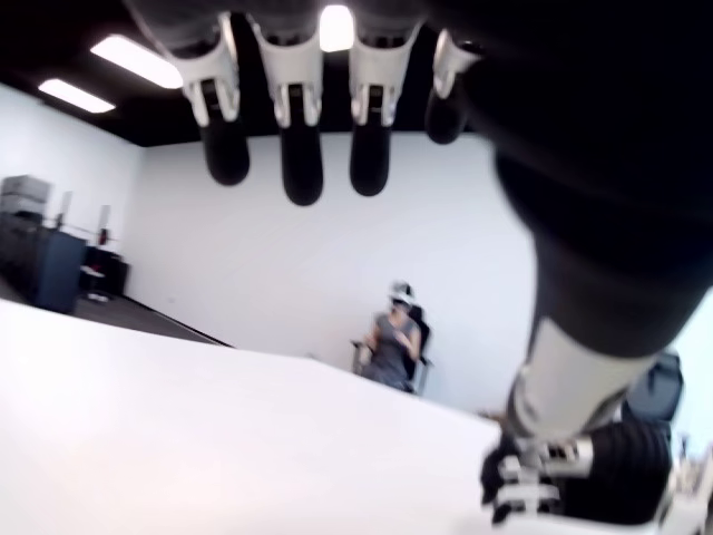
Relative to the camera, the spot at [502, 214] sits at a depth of 402 centimeters.
